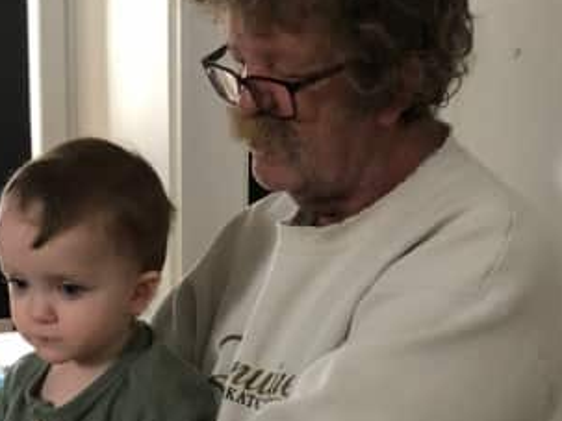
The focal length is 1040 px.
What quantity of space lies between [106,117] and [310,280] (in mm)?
1592

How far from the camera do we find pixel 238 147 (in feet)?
6.56

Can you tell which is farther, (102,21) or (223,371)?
(102,21)

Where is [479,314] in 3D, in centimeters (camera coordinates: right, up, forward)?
(16, -8, 83)

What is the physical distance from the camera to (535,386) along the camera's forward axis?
2.81 feet

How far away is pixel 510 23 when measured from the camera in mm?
1276

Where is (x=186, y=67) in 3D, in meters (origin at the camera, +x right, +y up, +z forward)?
(-0.18, 0.27, 1.93)

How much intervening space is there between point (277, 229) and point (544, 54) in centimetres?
37

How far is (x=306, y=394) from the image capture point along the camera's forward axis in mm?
819

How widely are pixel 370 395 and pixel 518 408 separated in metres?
0.13

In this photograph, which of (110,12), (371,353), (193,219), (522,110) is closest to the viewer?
(371,353)

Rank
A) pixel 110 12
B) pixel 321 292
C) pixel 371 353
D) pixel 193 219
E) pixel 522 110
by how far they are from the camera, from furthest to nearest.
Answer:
pixel 110 12, pixel 193 219, pixel 522 110, pixel 321 292, pixel 371 353

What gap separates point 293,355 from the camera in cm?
99

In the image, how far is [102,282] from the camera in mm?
1072

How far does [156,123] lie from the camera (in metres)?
2.09

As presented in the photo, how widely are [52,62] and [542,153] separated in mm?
1836

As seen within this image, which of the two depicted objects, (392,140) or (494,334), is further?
(392,140)

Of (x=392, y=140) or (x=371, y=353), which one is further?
(x=392, y=140)

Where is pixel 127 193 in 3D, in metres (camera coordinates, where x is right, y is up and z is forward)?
(-0.16, 0.02, 1.08)

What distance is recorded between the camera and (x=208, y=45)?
1928 millimetres

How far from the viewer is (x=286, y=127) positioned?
1.02 metres

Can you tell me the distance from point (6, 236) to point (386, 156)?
15.6 inches

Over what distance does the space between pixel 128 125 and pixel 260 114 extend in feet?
4.32
